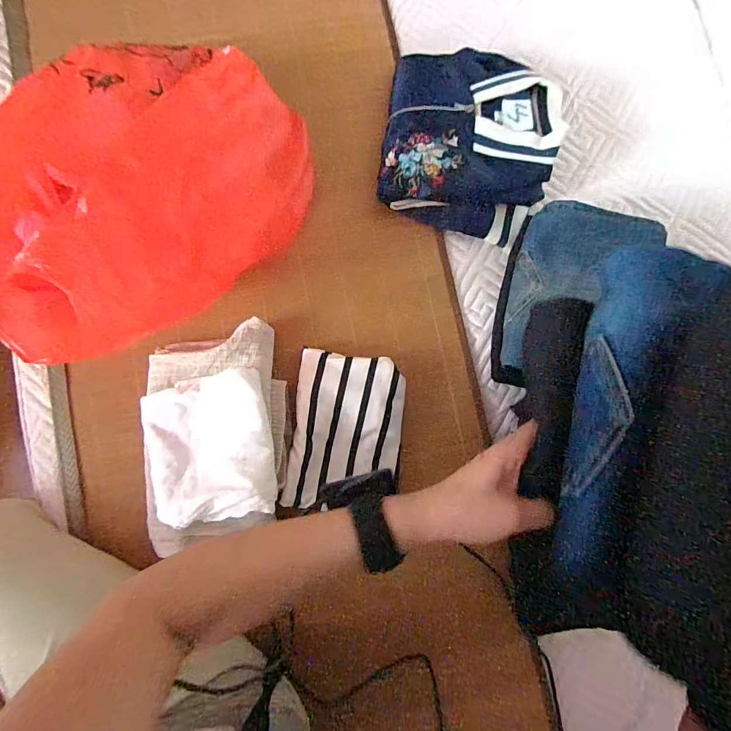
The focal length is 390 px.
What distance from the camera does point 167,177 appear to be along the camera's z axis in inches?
17.64

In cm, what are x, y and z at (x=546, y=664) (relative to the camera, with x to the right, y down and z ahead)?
(24.6, 40.6, 53.4)

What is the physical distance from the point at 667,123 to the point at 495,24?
334 millimetres

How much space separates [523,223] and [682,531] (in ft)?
1.46

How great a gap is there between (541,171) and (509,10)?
0.35 metres

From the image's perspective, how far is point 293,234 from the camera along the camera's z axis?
1.846ft

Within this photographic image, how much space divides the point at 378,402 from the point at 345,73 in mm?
545

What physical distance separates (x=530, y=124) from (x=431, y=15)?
283 mm

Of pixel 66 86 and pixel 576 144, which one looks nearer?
pixel 66 86

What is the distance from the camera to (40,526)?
1.679 feet

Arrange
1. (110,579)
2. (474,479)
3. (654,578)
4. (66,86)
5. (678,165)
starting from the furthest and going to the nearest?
(678,165) → (110,579) → (66,86) → (654,578) → (474,479)

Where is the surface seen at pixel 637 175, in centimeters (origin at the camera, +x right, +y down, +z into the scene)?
(44.9, -31.3, 64.7)

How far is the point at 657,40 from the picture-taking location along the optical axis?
667 mm

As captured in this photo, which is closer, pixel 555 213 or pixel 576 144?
pixel 555 213

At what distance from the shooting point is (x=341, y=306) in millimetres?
591

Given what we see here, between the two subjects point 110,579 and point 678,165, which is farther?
point 678,165

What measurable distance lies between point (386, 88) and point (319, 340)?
42.9 centimetres

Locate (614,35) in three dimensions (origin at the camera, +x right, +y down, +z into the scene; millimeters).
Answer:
(427, -564, 673)

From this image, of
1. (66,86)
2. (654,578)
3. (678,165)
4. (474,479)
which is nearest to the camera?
(474,479)

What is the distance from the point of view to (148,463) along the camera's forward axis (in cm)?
50.4

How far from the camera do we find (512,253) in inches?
23.69

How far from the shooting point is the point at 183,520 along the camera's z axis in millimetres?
464

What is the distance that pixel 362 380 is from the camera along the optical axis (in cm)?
54.0
